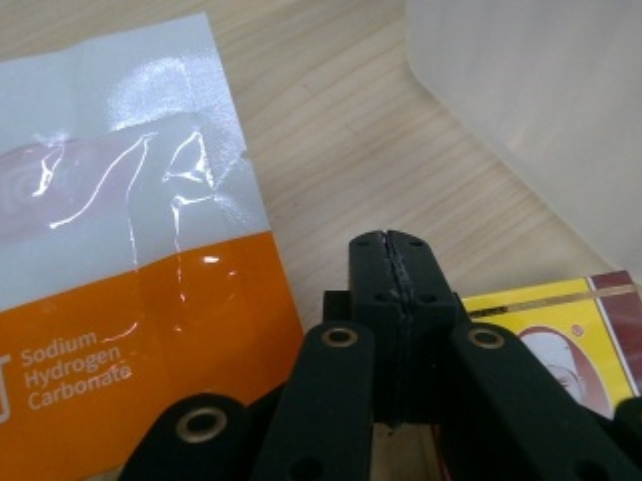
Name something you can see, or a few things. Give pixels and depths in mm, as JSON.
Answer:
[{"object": "yellow-and-red carton", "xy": [594, 335], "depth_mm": 102}, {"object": "orange-and-white sodium hydrogen carbonate pouch", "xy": [81, 271], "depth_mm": 97}, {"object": "tub", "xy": [614, 129], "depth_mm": 99}]

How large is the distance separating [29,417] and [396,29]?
0.179 m

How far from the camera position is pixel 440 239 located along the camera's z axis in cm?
14.1

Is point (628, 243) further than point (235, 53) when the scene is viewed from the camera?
No

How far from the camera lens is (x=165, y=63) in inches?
4.40

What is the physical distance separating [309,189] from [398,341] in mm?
86

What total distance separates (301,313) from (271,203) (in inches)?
1.60

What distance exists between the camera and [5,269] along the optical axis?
0.331ft

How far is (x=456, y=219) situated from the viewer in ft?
0.470

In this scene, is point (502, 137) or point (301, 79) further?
point (301, 79)

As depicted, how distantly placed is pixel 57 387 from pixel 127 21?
0.168m

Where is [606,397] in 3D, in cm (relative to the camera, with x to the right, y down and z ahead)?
(6.2, 3.4, 9.1)

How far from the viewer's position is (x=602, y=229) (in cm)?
12.3

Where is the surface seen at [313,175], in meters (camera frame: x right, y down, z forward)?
(-0.002, -0.023, 0.155)

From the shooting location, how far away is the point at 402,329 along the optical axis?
0.076 metres

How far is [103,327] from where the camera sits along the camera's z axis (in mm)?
95

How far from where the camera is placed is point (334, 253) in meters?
0.142

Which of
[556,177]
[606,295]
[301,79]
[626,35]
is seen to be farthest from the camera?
[301,79]
